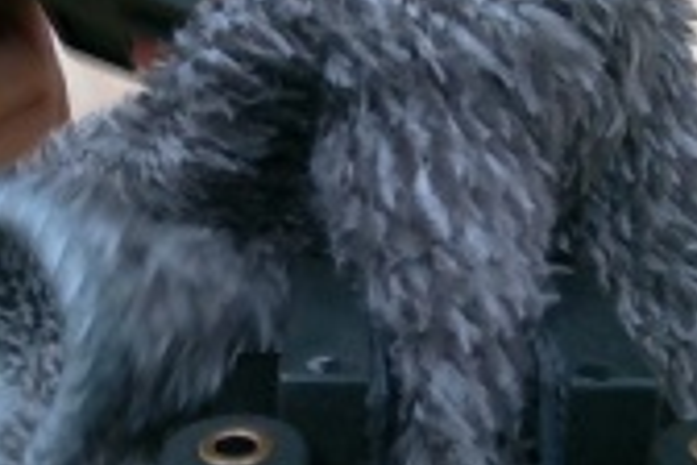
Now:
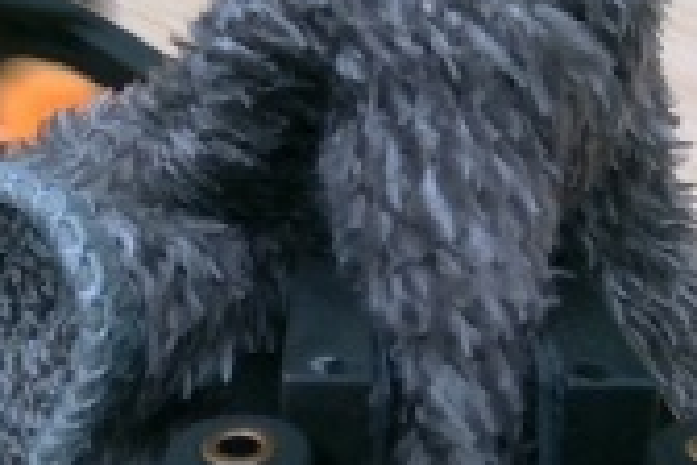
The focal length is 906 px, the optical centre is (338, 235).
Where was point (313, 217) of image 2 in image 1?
moved
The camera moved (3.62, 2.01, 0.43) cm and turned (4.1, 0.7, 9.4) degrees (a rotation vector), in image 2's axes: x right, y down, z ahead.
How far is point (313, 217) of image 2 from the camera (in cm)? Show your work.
In image 1: it moved, so can't triangulate
Depth ≈ 9.2 cm
